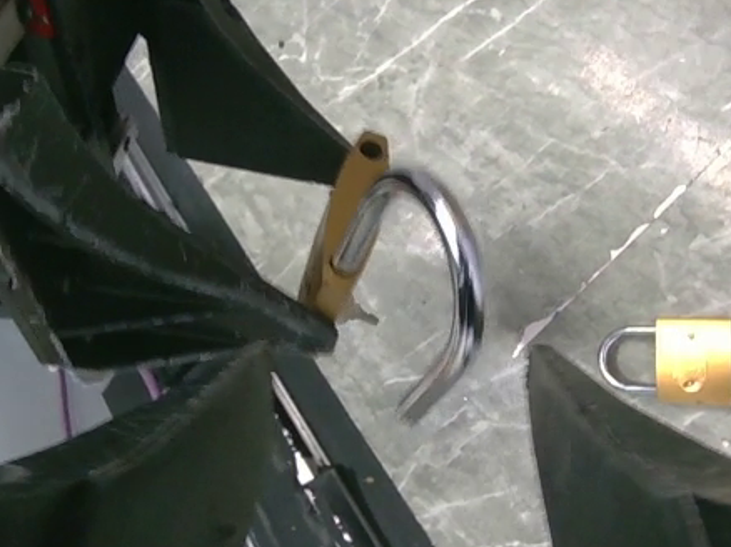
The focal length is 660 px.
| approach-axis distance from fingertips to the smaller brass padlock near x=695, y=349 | 0.072 m |
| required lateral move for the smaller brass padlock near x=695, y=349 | right |
